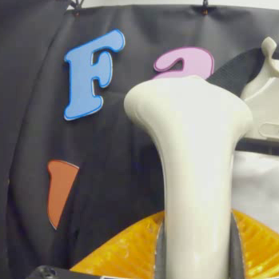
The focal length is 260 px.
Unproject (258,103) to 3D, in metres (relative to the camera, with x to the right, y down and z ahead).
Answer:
(0.111, -0.038, 0.221)

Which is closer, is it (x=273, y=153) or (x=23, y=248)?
(x=273, y=153)

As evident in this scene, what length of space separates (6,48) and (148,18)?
1.785 ft

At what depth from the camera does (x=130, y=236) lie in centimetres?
11.6

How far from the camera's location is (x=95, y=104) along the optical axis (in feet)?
2.591

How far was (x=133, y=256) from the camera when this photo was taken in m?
0.098

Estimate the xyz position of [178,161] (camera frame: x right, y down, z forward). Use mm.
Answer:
(18, 13, 124)

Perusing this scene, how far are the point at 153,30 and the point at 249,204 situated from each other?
0.828 meters

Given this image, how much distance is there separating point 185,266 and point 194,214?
2.8 centimetres

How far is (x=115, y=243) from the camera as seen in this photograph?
10.8 centimetres

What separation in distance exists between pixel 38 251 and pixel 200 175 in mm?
917

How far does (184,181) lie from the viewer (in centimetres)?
11.9

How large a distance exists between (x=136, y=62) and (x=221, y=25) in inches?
12.98

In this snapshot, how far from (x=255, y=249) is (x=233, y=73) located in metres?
0.200

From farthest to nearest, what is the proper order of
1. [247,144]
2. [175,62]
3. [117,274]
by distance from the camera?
1. [175,62]
2. [247,144]
3. [117,274]

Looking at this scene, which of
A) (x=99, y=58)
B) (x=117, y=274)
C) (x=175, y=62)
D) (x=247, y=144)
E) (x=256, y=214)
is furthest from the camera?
(x=99, y=58)

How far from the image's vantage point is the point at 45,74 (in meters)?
0.891

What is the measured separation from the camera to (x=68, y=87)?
90.1 cm

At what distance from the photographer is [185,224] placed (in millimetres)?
110

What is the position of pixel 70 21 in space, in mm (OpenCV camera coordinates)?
(-321, -548, 957)

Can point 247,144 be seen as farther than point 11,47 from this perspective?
No

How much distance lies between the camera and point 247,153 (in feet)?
0.675
